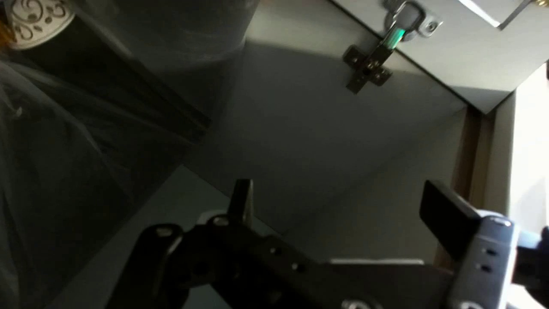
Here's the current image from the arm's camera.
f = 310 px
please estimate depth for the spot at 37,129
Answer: Approximately 351 mm.
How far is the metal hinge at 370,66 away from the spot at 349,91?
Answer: Approximately 53 mm.
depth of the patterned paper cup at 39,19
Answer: Approximately 330 mm.
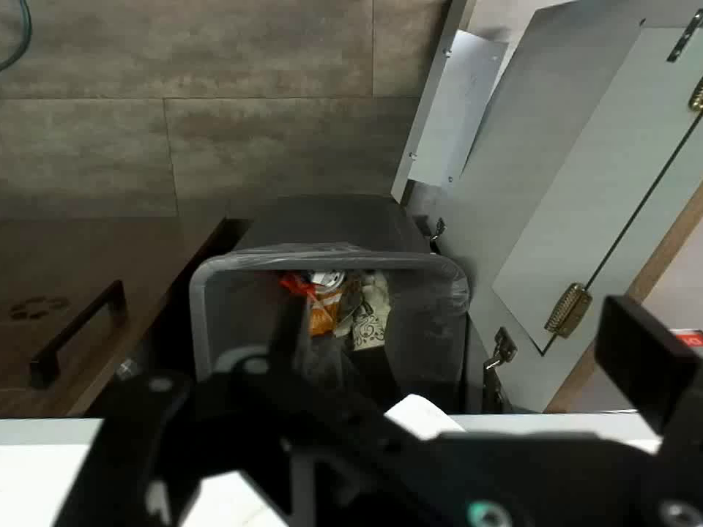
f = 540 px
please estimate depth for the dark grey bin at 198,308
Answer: Approximately 752 mm.
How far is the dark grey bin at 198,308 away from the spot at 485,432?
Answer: Approximately 449 mm.
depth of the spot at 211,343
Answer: Approximately 776 mm.
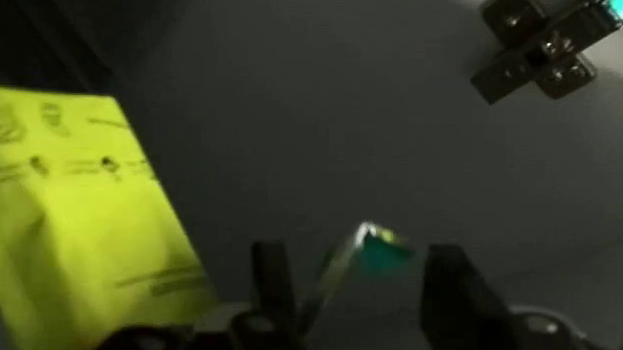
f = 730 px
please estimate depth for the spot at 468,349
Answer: Approximately 141 mm.
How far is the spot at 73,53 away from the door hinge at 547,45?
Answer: Approximately 269 mm.
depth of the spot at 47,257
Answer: Approximately 139 mm.
